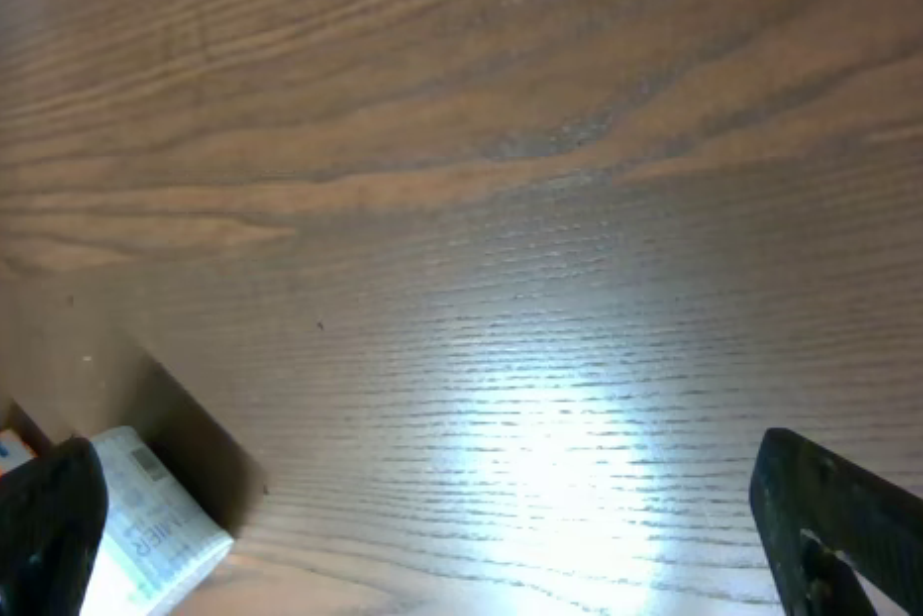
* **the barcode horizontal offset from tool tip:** Left 14.1 cm
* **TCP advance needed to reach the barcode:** 18.3 cm
